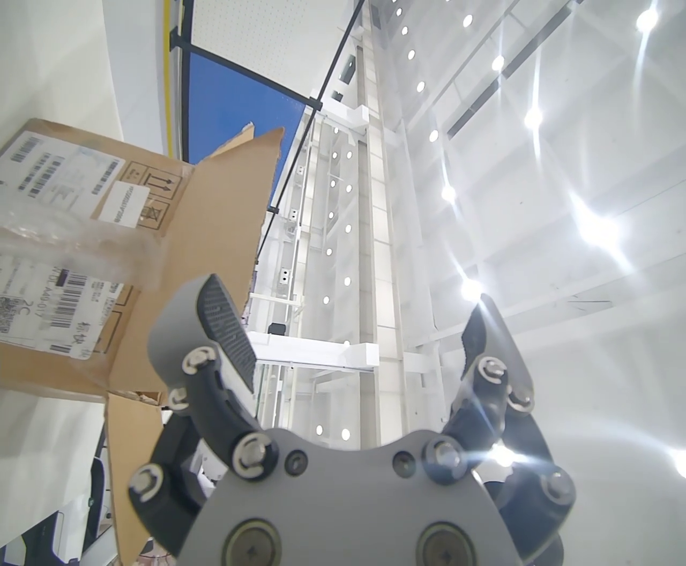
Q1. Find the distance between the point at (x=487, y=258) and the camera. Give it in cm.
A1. Maybe 389.0 cm.

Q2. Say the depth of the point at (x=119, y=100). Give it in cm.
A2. Approximately 132.3 cm.

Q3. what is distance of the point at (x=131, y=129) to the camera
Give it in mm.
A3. Maybe 1556 mm.

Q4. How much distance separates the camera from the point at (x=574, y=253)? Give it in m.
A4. Maybe 3.073 m.

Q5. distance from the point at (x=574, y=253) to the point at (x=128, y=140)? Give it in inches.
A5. That's roughly 179.1 in.

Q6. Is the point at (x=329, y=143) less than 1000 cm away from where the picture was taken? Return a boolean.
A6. true

